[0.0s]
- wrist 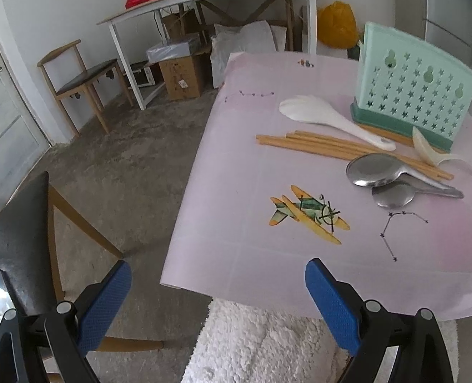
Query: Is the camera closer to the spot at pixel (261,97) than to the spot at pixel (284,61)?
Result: Yes
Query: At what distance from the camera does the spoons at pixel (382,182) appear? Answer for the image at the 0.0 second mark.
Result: 0.180 m
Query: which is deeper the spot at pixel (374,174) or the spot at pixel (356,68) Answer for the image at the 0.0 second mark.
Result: The spot at pixel (356,68)
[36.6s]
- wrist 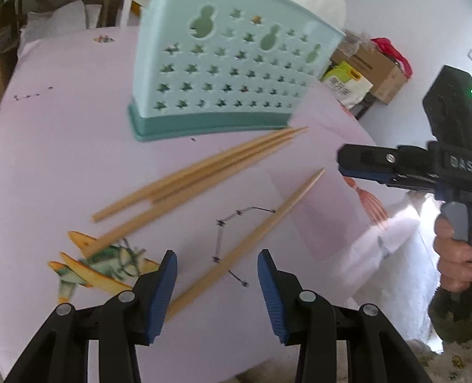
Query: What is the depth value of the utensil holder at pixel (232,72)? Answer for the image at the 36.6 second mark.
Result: 0.161 m
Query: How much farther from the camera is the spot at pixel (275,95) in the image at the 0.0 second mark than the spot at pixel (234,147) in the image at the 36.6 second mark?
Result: 0.108 m
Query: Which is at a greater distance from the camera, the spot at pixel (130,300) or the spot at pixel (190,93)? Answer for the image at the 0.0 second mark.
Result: The spot at pixel (190,93)
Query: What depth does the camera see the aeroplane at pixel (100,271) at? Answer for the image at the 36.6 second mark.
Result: 0.107 m
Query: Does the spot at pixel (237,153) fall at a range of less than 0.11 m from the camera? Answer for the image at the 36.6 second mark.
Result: No
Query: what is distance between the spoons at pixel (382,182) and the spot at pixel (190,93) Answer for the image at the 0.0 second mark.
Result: 1.417 m
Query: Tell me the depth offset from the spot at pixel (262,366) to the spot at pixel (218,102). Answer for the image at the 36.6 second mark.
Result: 0.074 m
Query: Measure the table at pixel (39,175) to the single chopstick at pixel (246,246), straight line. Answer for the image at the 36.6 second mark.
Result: 0.174 m
